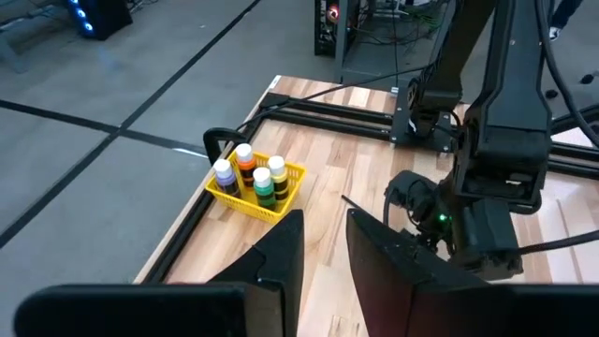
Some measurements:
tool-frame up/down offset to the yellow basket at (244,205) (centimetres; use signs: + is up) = -18
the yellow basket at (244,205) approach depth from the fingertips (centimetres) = 37
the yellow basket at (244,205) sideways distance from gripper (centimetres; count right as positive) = -11
